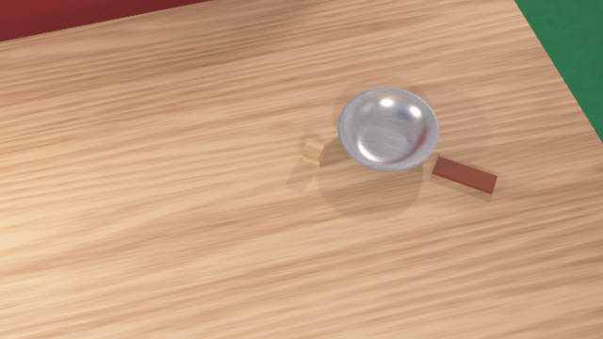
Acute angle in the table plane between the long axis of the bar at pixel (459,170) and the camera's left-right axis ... 25 deg
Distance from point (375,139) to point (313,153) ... 3.7 inches
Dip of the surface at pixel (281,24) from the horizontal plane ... 0 deg
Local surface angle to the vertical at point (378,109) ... 55 deg
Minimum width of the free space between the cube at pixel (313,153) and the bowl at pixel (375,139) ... 0.8 inches
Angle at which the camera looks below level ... 61 deg
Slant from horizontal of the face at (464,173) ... 0 deg
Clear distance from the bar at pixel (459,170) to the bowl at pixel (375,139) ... 0.7 inches
